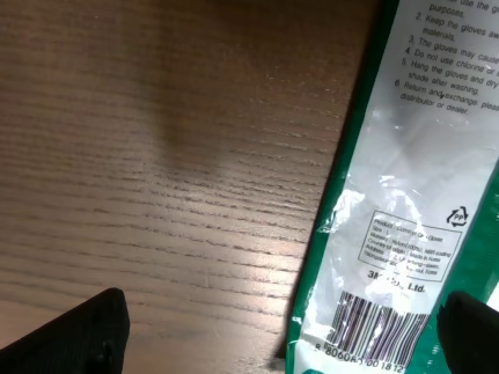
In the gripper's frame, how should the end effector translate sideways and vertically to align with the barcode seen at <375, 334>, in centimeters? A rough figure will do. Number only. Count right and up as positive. 4, -6
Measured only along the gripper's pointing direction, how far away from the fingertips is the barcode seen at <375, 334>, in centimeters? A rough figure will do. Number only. 4
